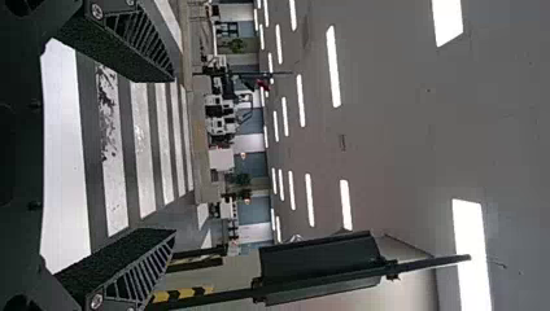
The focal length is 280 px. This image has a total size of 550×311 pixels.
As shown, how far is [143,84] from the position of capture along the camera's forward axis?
11.321 ft

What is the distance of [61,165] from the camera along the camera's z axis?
1.820 ft

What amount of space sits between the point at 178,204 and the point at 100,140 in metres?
2.633

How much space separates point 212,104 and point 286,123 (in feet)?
8.198

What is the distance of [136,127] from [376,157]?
277.6 cm

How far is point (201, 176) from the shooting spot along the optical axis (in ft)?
22.872

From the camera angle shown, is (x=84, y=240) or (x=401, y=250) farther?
(x=401, y=250)

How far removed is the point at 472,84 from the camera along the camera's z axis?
1890 mm

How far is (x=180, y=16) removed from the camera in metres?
6.402

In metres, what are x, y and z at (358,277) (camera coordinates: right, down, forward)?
(0.442, 0.692, 1.565)

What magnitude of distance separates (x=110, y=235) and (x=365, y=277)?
2025mm

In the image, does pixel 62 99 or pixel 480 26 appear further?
pixel 480 26

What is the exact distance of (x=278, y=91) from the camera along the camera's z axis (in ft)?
32.873

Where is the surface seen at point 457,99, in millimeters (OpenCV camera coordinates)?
(1297, -403, 2040)

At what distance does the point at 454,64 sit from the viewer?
2029 mm

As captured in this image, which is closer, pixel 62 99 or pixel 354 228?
pixel 62 99

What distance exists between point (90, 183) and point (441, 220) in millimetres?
2777

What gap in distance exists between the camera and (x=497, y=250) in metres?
1.806

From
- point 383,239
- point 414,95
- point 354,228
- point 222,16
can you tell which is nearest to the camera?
point 414,95

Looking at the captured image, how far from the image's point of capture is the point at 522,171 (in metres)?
1.601

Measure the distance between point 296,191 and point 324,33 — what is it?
480.8 centimetres

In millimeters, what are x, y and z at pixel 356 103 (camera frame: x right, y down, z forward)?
(1036, -695, 3811)

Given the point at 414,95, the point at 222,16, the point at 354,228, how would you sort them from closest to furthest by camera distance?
the point at 414,95 < the point at 354,228 < the point at 222,16
